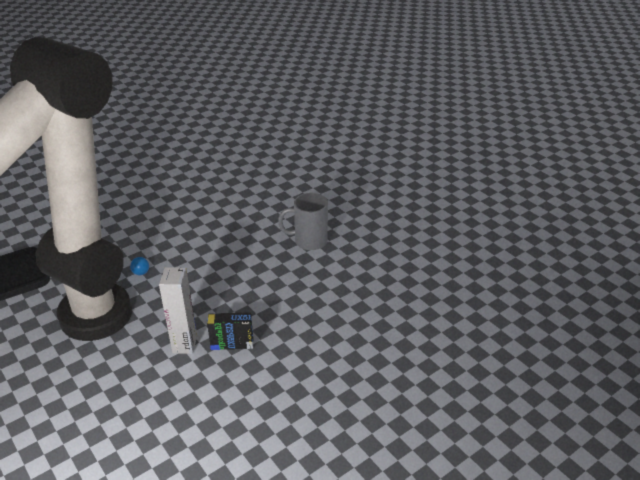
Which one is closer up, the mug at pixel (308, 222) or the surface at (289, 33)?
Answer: mug at pixel (308, 222)
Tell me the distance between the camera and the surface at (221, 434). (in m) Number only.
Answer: 1.17
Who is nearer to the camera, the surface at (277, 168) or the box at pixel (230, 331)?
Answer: box at pixel (230, 331)
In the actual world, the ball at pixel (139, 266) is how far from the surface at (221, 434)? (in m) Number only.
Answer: 0.46
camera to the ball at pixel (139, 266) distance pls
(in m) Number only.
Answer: 1.47
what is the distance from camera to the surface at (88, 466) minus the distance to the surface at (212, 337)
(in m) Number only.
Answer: -0.18
